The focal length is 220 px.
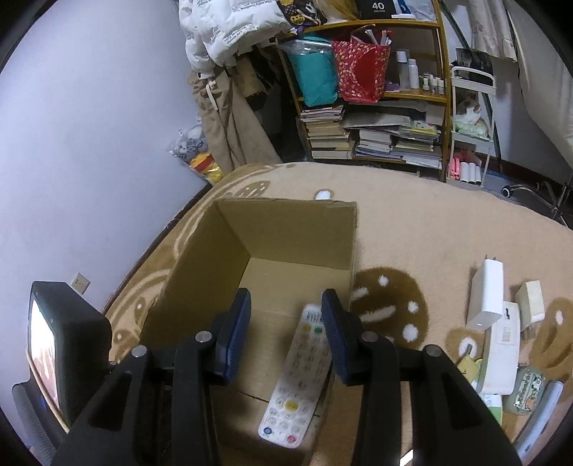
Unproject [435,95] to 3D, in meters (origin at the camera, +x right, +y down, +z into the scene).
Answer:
(0.596, -0.563, 0.584)

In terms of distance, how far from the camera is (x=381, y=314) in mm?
207

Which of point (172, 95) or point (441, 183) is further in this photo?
point (172, 95)

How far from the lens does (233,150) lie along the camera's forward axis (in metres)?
1.018

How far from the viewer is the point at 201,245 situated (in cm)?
20.3

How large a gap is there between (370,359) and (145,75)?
4.343 ft

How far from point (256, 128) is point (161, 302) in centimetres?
97.8

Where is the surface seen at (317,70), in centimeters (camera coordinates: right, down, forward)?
(12.5, -64.2, 66.4)

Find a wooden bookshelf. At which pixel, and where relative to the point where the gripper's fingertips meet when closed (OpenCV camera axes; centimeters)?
[442, 100], offset (60.7, -56.8, 43.5)

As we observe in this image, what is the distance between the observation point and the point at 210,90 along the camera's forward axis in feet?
2.520

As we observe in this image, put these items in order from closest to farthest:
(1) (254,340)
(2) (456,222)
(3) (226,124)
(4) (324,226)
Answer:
(4) (324,226), (1) (254,340), (2) (456,222), (3) (226,124)

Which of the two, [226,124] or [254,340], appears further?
[226,124]

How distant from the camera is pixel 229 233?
9.62 inches

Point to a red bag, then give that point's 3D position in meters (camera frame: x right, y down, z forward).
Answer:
(362, 72), at (0.273, -0.585, 0.582)

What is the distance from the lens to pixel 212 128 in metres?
0.921

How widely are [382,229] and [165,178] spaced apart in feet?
3.706

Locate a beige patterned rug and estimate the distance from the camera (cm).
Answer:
(429,222), 26.0 cm

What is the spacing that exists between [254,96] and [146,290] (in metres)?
0.952

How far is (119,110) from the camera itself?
70.5 centimetres

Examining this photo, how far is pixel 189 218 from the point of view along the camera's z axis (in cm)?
46.5
